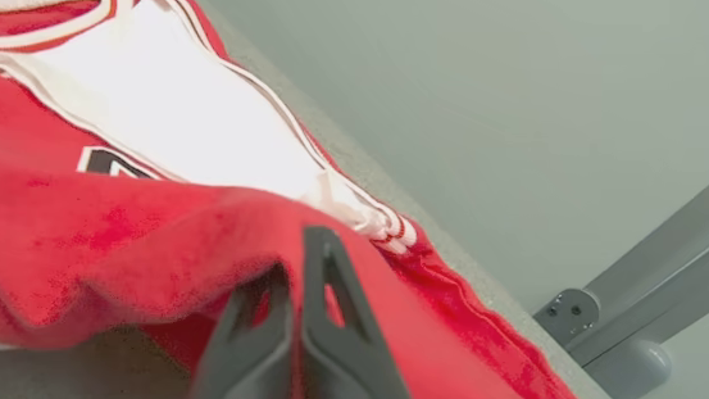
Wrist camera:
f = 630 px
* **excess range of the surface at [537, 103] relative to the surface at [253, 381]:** 45 cm.
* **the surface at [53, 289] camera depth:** 10 cm.
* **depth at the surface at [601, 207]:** 53 cm.
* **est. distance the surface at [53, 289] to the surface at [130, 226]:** 2 cm.
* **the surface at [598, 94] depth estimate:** 50 cm.
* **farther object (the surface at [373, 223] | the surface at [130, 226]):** The surface at [373, 223].
